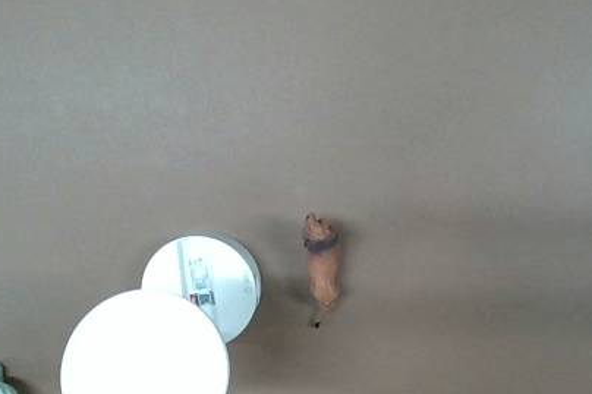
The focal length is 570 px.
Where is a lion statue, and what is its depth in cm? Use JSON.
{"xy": [324, 270], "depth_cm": 54.9}
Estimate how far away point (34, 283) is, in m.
0.610
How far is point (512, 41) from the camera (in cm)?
56.4
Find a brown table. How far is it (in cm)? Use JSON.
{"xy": [566, 122], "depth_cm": 57.8}
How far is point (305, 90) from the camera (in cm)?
57.3
